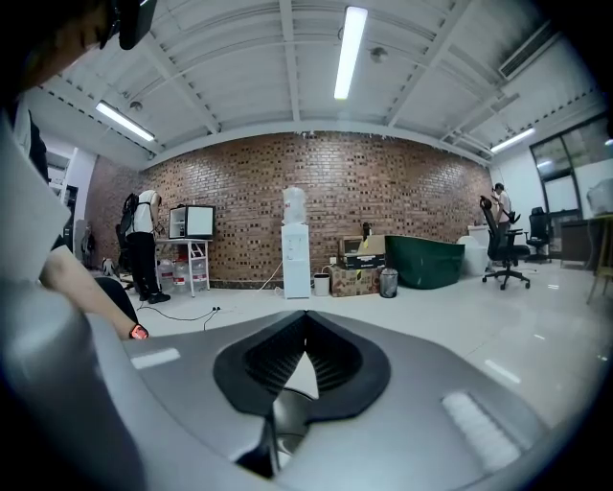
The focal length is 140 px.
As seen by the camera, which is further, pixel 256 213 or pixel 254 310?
pixel 256 213

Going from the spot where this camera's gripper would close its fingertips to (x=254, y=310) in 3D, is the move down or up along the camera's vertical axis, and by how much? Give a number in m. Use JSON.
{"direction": "down", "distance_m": 0.620}

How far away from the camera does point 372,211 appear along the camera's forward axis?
1.939 metres

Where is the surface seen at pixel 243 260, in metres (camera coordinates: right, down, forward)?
(-0.899, 0.285, 1.955)

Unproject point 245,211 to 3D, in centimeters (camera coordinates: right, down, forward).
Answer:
(-86.9, -41.0, 194.5)

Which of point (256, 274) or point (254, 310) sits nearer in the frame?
point (254, 310)

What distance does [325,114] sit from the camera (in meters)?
1.883

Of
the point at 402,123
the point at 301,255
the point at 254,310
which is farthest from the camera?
the point at 402,123

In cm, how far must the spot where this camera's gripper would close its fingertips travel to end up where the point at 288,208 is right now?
152.0

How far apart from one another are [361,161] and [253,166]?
63.87 inches

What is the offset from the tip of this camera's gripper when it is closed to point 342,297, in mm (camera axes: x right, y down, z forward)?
(401, 584, 1413)

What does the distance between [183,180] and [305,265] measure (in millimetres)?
2492

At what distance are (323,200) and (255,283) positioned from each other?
149.5 centimetres

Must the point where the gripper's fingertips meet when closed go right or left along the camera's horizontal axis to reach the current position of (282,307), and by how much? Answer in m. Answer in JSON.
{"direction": "left", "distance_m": 0.239}

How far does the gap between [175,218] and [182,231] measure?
245 millimetres

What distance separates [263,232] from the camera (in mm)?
1947

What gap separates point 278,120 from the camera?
1924 millimetres

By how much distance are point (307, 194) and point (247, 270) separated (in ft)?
4.511

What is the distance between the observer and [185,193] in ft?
6.344

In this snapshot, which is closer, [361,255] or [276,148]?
[361,255]

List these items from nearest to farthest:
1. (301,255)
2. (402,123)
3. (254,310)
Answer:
1. (254,310)
2. (301,255)
3. (402,123)

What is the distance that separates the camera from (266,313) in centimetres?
121.6

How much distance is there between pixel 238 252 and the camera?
6.410 feet

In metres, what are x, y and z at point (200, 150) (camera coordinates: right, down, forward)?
(-1.851, -1.573, 1.943)

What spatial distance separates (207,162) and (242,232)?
1382mm

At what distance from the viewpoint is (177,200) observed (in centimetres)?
193.3

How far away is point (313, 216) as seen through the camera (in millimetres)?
1945
